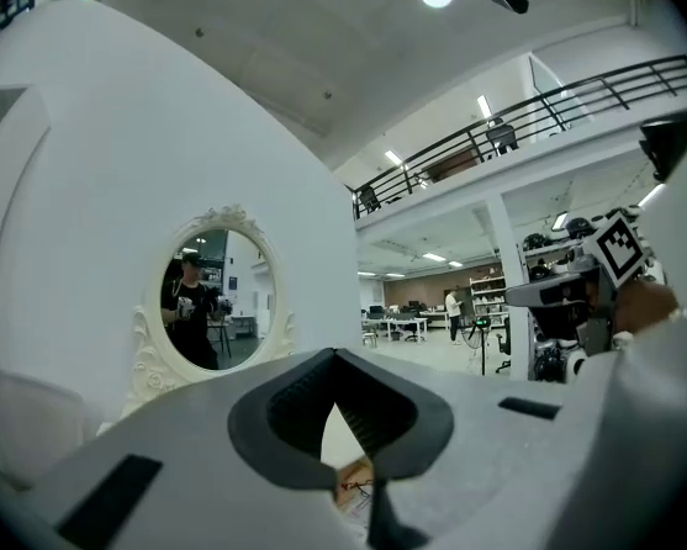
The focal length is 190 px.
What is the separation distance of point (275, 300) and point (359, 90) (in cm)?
477.7

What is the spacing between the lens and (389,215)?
303.1 centimetres

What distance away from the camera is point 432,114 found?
325.0cm

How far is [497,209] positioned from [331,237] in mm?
2243

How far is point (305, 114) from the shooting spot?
11.909 ft

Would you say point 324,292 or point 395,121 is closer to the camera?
point 324,292

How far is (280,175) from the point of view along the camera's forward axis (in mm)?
875

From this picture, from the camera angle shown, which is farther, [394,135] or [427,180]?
[394,135]

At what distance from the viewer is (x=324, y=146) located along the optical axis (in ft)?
15.073

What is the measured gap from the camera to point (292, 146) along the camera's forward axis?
38.53 inches

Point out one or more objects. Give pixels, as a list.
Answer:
- railed balcony [524, 114]
- curved white wall [116, 155]

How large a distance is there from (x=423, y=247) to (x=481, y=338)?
284.2 cm

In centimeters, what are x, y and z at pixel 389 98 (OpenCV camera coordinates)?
(104.3, -370.7, 289.2)

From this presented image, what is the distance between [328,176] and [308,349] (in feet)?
3.621

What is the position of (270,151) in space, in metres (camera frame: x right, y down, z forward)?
(-0.397, -0.685, 0.846)

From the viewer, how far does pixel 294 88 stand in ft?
9.468

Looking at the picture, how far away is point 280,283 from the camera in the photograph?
0.801 m

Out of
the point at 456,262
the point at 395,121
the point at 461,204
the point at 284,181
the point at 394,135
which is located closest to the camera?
the point at 284,181
